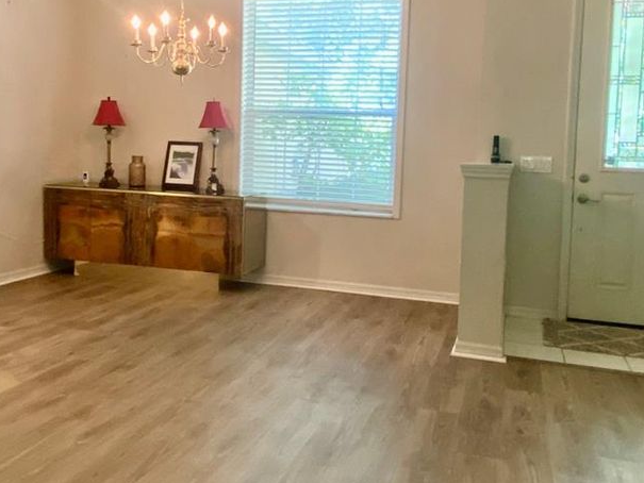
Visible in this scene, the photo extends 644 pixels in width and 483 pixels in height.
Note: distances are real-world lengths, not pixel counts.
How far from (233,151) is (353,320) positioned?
72.7 inches

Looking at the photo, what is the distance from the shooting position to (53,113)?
5.29m

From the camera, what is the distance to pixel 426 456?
2.45 metres

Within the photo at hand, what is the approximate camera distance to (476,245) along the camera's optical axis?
3563 millimetres

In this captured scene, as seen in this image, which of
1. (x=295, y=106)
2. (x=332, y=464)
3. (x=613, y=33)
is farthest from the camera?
(x=295, y=106)

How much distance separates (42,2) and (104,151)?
1334 millimetres

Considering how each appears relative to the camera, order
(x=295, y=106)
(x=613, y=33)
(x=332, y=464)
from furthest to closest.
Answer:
(x=295, y=106) → (x=613, y=33) → (x=332, y=464)

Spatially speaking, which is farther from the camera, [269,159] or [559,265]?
[269,159]

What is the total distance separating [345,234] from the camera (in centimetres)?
503

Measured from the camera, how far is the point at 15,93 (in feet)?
15.9

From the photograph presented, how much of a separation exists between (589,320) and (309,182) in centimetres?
229

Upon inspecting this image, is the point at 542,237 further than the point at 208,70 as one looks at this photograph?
No

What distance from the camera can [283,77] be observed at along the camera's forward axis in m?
5.03

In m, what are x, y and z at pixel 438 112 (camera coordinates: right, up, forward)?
(0.88, 0.99, 4.72)

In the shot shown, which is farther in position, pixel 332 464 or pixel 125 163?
pixel 125 163

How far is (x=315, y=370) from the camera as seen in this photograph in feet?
10.9

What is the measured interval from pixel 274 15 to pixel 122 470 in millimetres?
3805

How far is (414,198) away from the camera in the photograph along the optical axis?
15.9 ft

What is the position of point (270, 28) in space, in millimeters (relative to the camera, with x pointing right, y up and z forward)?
(-419, 1747, 5004)

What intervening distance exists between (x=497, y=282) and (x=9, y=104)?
3.87 m

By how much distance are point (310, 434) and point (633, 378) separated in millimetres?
1844

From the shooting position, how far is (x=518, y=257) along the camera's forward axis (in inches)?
174

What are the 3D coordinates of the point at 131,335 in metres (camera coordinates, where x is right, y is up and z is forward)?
(-1.14, -0.55, 3.78)
